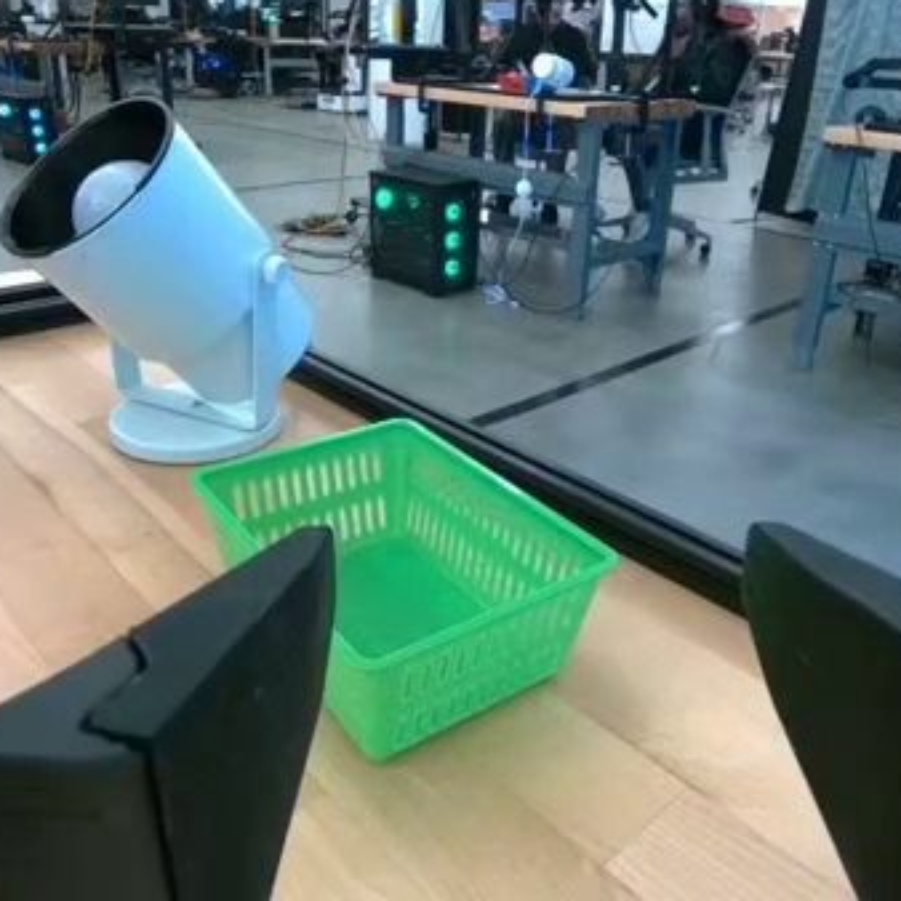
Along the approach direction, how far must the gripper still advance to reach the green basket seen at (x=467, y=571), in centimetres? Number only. 24.6
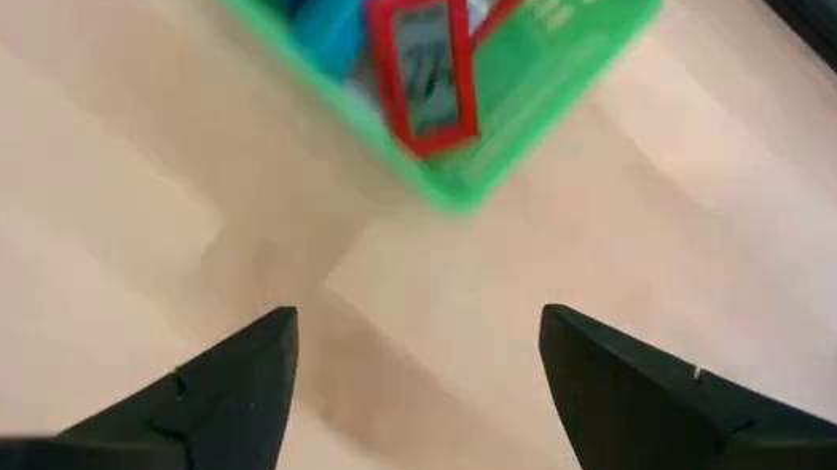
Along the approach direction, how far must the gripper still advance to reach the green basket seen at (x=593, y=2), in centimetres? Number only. 12.5
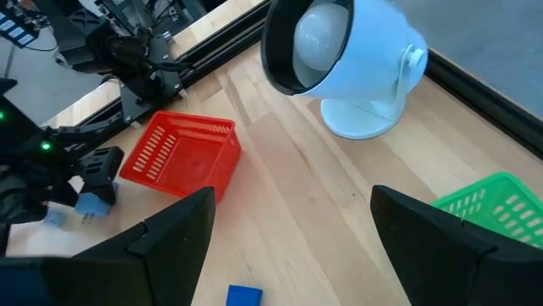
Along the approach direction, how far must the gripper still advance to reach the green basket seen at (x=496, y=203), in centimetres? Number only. 11.6
